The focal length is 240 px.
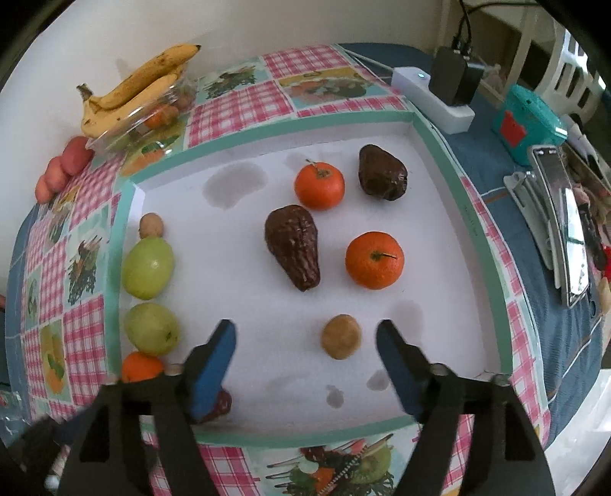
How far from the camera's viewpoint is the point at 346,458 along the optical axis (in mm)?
120

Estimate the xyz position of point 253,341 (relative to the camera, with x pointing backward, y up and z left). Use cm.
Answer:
(-15.3, -5.4, 3.5)

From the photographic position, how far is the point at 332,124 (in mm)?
183

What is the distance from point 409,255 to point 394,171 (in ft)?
0.203

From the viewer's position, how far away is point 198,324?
0.160 meters

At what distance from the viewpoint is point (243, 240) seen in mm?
176

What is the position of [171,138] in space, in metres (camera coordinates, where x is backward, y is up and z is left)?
(-0.236, 0.161, 0.172)

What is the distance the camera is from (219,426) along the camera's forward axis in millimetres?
134

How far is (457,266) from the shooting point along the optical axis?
15.2cm

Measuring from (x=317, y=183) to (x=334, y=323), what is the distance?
92 mm

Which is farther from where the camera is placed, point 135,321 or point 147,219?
point 147,219

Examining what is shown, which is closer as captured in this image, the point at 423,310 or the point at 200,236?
the point at 423,310

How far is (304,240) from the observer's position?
14.3 cm

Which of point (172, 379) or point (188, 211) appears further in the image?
point (188, 211)

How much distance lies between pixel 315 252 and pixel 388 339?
2.97 inches

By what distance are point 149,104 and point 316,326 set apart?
336mm

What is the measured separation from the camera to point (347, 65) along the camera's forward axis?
10.40 inches

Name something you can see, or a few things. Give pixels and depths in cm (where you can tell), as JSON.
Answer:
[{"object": "power strip", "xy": [432, 97], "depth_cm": 18.9}, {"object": "white tray", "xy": [237, 275], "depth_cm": 16.8}, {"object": "teal box", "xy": [529, 122]}, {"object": "long dark avocado", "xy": [294, 246], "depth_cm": 14.3}, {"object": "phone", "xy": [565, 225]}, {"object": "small brown fruit", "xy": [341, 336], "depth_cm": 13.1}]
